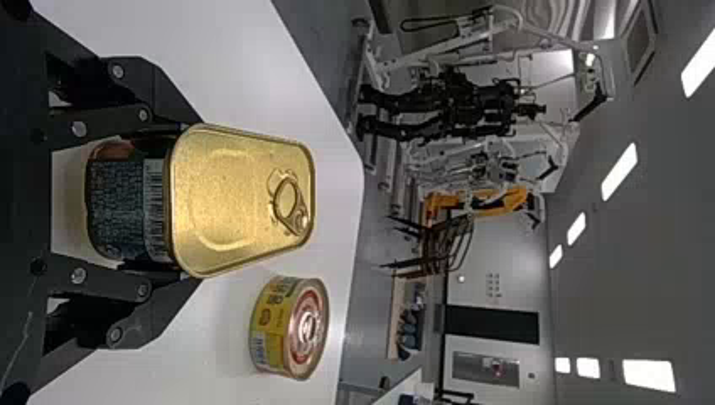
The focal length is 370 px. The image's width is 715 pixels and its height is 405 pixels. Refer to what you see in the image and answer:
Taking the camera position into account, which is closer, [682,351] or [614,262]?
[682,351]

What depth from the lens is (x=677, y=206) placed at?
3.466 metres

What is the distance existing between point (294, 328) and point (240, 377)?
0.048 metres

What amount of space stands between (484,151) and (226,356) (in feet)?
11.953

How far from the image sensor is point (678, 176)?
344.1 cm

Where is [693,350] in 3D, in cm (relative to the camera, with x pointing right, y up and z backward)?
(291.2, -129.4, -314.2)

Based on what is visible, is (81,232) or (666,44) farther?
(666,44)

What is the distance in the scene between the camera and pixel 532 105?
2405 millimetres

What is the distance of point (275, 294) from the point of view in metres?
0.274

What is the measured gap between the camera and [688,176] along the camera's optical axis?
10.832ft

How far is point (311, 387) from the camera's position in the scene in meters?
0.360

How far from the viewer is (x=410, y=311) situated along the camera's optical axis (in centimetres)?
468.0

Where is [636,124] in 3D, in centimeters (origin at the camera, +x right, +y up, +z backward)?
(335.2, 92.9, -434.7)

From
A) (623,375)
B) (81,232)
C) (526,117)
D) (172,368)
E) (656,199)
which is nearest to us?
(81,232)

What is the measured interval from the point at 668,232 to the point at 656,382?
1.546 meters

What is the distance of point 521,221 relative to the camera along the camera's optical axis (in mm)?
8171

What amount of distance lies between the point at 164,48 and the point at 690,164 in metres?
4.383

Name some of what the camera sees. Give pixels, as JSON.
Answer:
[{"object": "gold-topped can", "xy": [240, 203]}]
